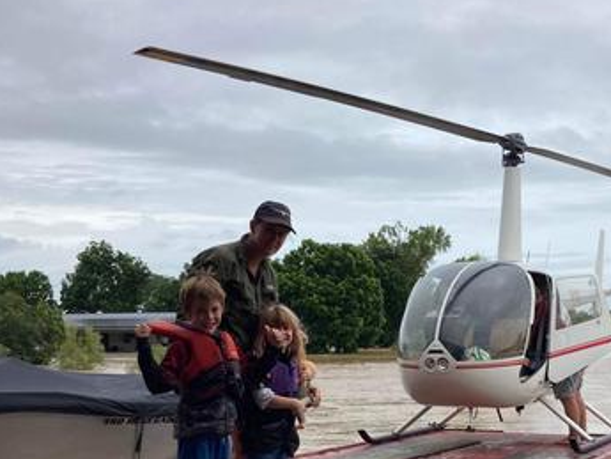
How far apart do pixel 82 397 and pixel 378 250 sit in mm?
68858

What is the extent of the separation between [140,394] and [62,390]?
0.74 m

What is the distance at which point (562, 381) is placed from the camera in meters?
10.2

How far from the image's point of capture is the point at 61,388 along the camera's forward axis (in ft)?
30.7

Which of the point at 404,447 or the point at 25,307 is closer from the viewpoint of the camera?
the point at 404,447

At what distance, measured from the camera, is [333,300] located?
6333cm

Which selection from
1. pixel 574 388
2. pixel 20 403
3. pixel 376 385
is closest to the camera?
pixel 20 403

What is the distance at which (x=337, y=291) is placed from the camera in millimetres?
63471

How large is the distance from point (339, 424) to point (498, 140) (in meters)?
13.7

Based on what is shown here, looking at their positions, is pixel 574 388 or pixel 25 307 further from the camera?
pixel 25 307

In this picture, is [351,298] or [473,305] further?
[351,298]

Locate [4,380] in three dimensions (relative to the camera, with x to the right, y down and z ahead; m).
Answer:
(-2.77, 1.40, 9.50)

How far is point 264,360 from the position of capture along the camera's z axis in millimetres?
4823

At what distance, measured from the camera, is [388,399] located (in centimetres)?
3122

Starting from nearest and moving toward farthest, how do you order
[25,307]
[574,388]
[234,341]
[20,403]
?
[234,341] < [20,403] < [574,388] < [25,307]

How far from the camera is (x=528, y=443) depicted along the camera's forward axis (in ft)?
33.7

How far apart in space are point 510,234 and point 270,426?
6273 mm

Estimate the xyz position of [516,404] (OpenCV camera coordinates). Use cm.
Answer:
(203, 169, 944)

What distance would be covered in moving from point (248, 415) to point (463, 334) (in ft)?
15.3

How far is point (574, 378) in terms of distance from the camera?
10.6 metres

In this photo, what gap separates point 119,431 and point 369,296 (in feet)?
185

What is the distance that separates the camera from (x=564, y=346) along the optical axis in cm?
999

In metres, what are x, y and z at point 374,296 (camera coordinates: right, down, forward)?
(4.59, 4.47, 65.80)
